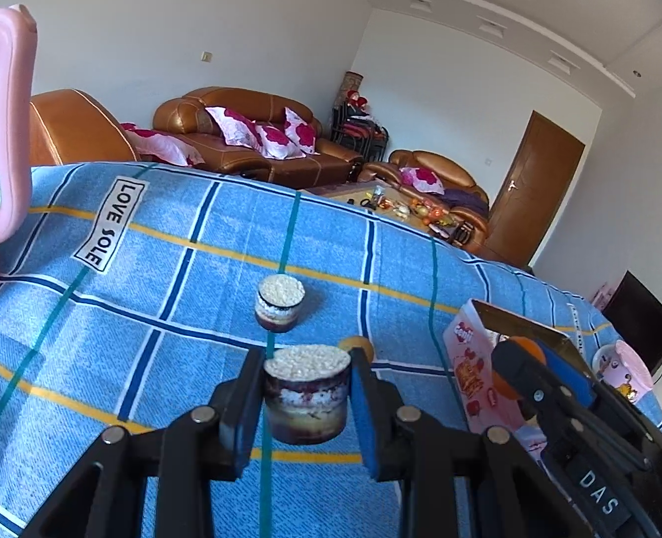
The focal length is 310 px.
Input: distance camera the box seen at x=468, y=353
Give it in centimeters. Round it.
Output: 24 cm
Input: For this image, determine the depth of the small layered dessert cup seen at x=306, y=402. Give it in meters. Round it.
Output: 0.10 m
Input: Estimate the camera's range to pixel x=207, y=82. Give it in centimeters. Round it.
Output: 209 cm
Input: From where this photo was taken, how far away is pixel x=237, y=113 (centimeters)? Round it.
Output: 201 cm
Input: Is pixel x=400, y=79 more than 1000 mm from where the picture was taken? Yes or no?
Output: yes
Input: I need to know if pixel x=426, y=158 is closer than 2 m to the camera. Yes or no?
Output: no
